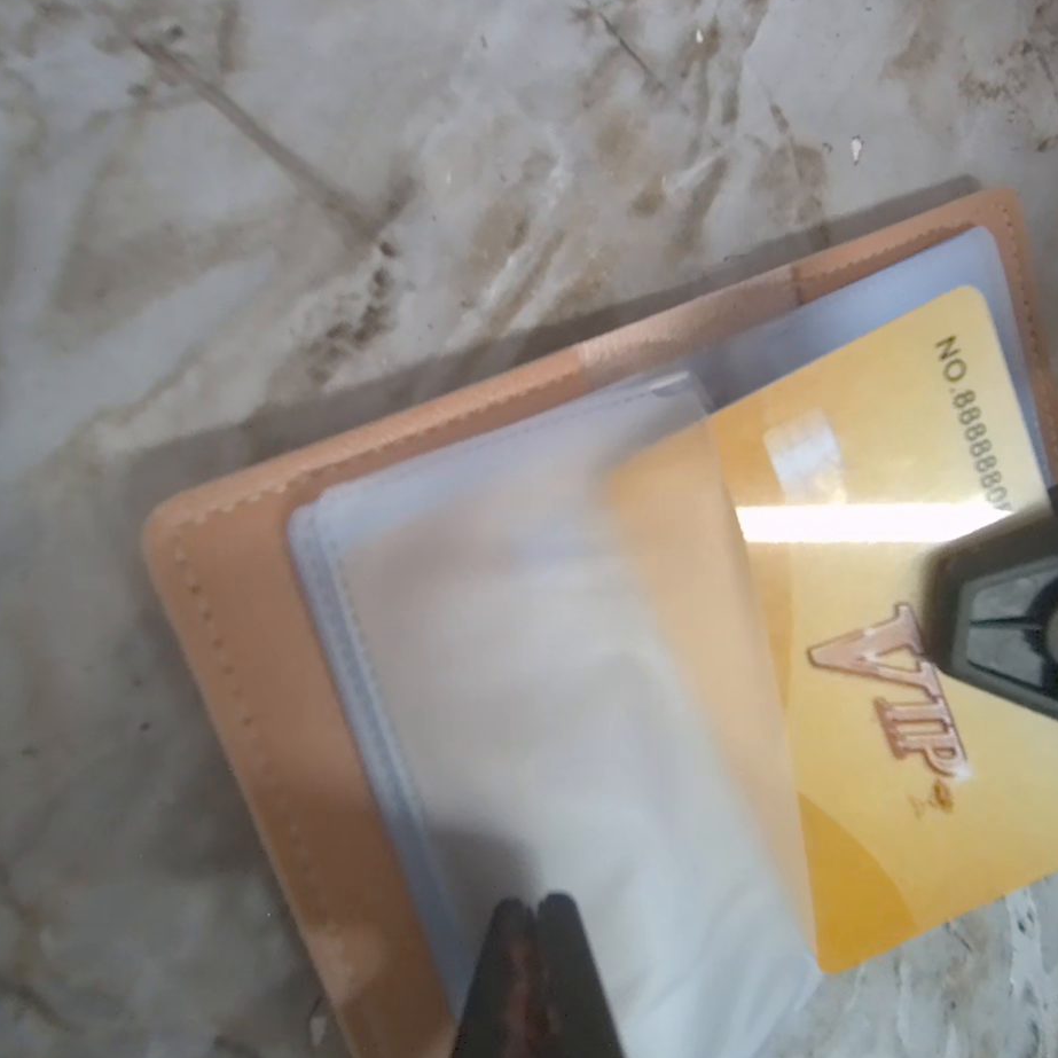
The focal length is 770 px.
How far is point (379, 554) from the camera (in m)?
0.092
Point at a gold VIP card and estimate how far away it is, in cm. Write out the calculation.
Pixel: (871, 456)
Endpoints: (784, 378), (1018, 887)
Apparent span = sqrt((1018 - 784)^2 + (887 - 378)^2) = 560 px
True span ≈ 8.0 cm
Distance from the camera = focal length * true span / apparent span = 770 * 8.0 / 560 = 11.0 cm
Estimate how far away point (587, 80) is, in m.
0.115
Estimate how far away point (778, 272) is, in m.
0.130
